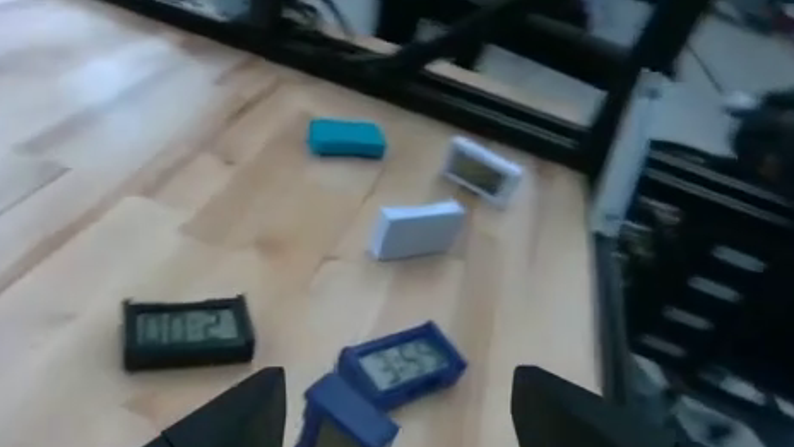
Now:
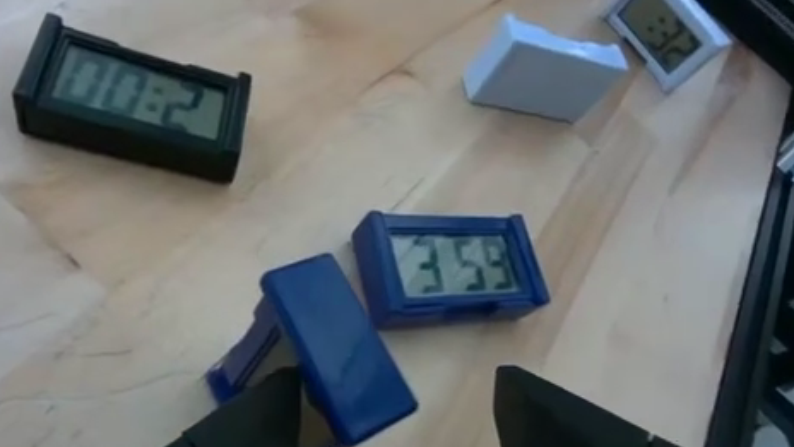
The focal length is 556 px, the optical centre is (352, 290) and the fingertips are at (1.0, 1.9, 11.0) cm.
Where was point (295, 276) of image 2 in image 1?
[321, 387]
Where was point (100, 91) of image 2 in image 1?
[163, 333]
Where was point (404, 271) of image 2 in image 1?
[374, 376]
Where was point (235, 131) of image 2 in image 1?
[246, 328]
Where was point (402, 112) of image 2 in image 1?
[339, 282]
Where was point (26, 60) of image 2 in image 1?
[117, 330]
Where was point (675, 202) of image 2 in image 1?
[533, 277]
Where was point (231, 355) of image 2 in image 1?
out of view
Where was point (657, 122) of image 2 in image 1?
[502, 230]
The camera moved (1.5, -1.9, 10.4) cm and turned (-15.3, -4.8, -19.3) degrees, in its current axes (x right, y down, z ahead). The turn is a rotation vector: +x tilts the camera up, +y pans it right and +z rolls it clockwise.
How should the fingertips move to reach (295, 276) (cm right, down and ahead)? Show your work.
Match in image 1: (321, 387)
Lens distortion: small
Without the rotation = (321, 387) rotated by (15.3, 4.8, 19.3) degrees = (362, 232)
Parallax in x = 362 - 295 = 67 px
Pixels from centre = 362 - 352 = 10 px
Depth = (focal length × move right - pixels from centre × move ahead) / parallax = (556 × 1.5 - 10 × 10.4) / 67 = (834 - 104) / 67 = 730 / 67 = 10.9 cm
Right of the camera = (x - centre x) × depth / focal length = (295 - 352) × 10.9 / 556 = -1.1 cm
Down from the camera = (y - centre y) × depth / focal length = (276 - 290) × 10.9 / 556 = -0.3 cm
Offset = (right, down, depth) - fingertips = (-1.1, -0.3, 10.9) - (1.0, 1.9, 11.0) = (-2.1, -2.2, -0.1) cm
Between the fingers? no
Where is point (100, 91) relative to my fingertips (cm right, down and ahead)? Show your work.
Match in image 1: (163, 333)
Lens distortion: small
Without the rotation = (163, 333) rotated by (15.3, 4.8, 19.3) degrees = (230, 129)
Parallax in x = 230 - 100 = 130 px
Pixels from centre = 230 - 352 = -122 px
Depth = (focal length × move right - pixels from centre × move ahead) / parallax = (556 × 1.5 - (-122) × 10.4) / 130 = (834 - (-1268.8)) / 130 = 2102.8 / 130 = 16.2 cm
Right of the camera = (x - centre x) × depth / focal length = (100 - 352) × 16.2 / 556 = -7.3 cm
Down from the camera = (y - centre y) × depth / focal length = (91 - 290) × 16.2 / 556 = -5.8 cm
Offset = (right, down, depth) - fingertips = (-7.3, -5.8, 16.2) - (1.0, 1.9, 11.0) = (-8.3, -7.7, 5.2) cm
Between the fingers? no
